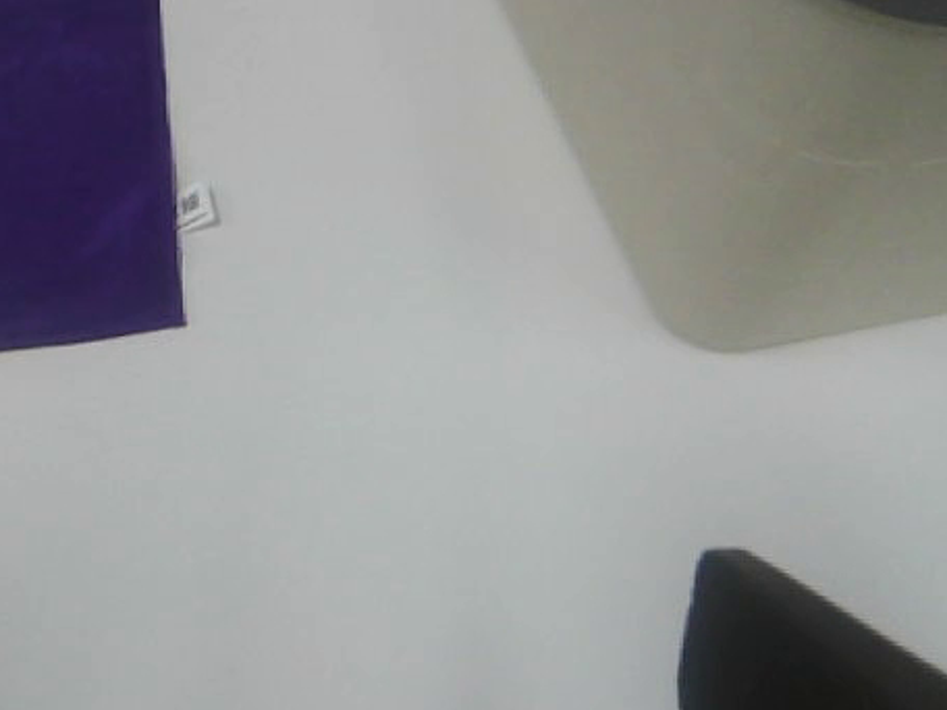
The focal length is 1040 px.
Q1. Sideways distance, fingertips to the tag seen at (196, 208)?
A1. Left by 51 mm

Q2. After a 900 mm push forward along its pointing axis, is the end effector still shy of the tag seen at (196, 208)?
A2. No

